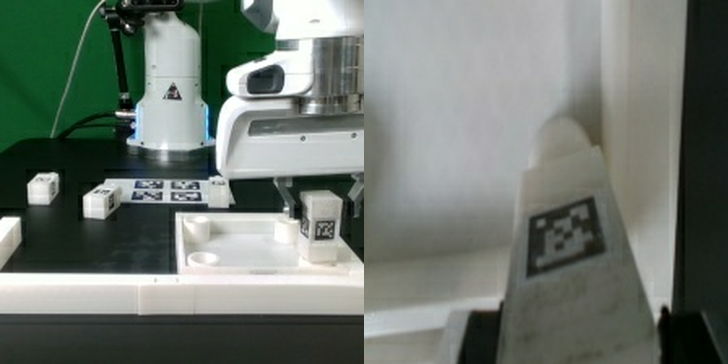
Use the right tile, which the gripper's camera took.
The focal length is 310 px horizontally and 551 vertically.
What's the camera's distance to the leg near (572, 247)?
79 mm
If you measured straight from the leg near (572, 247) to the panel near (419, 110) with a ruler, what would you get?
91 mm
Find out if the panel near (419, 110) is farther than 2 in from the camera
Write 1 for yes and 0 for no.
1
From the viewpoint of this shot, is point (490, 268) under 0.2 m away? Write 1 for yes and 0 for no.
1
